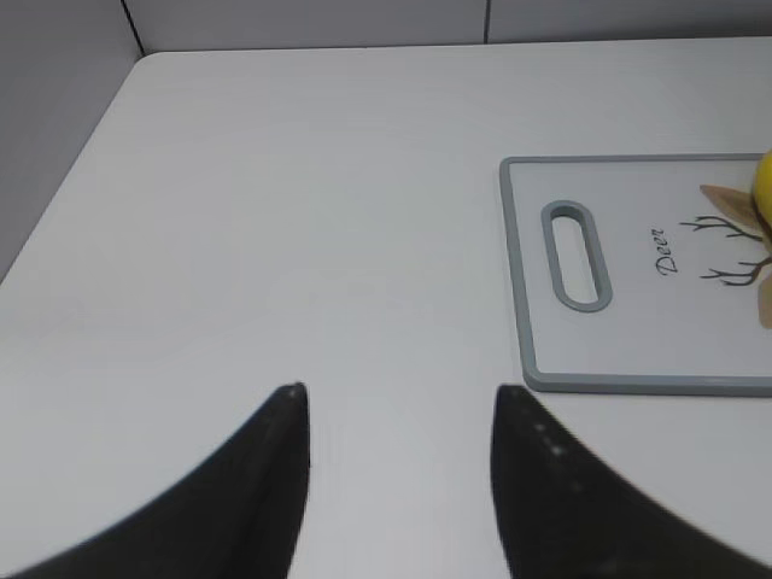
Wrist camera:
Query: Does this frame include the board? Reply YES or NO.
Result: YES
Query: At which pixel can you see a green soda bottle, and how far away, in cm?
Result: no green soda bottle visible
Query: Check whether the camera can see a slot handle. Reply YES or NO.
Result: YES
